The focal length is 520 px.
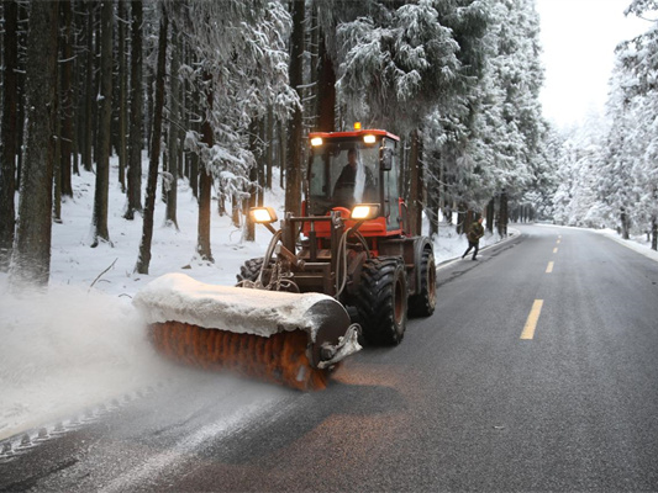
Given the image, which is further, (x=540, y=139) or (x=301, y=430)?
(x=540, y=139)

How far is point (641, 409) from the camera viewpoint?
14.2 ft

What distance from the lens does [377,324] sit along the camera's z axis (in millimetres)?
6349

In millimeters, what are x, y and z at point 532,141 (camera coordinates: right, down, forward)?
(14563, -7544, 37073)

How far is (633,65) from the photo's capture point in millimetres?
12747

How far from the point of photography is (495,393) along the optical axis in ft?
15.5

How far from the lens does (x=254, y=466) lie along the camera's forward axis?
336 cm

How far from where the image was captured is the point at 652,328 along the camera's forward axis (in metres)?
7.48

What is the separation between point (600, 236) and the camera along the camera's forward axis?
148ft

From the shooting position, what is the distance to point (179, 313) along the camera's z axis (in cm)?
500

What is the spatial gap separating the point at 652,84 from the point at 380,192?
9700 mm

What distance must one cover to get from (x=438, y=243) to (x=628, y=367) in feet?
75.1

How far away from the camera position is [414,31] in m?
14.5

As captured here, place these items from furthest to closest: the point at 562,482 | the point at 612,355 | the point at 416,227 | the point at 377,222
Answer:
the point at 416,227
the point at 377,222
the point at 612,355
the point at 562,482

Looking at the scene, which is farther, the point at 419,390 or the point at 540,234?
the point at 540,234

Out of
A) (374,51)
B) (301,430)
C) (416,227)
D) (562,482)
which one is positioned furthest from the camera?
(416,227)

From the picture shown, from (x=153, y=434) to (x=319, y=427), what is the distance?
123cm

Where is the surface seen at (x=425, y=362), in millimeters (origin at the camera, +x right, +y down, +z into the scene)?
(1073, 1300, 5781)

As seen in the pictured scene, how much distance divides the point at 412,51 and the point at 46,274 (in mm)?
11114

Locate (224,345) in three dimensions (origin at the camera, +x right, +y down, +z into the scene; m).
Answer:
(-0.97, 0.92, 4.82)

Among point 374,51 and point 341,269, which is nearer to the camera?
point 341,269

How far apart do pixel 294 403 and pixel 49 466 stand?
1876 millimetres

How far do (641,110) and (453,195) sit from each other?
12618 mm
